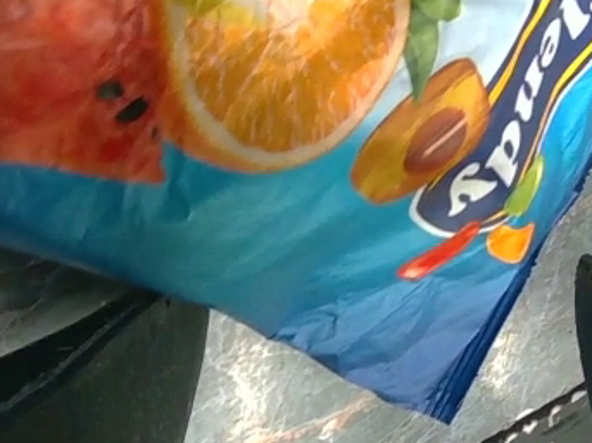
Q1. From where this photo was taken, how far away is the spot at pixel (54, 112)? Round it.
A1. 9 cm.

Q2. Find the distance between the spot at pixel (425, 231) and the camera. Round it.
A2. 14 cm.

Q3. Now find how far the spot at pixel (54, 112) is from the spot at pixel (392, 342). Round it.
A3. 10 cm.

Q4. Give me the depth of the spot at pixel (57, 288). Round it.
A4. 14 cm.

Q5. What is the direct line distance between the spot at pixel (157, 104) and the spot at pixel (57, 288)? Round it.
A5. 6 cm.

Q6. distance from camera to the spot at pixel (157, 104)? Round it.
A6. 10 cm.

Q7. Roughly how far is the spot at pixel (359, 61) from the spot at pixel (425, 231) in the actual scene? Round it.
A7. 5 cm.

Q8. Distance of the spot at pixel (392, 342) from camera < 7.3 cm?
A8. No.

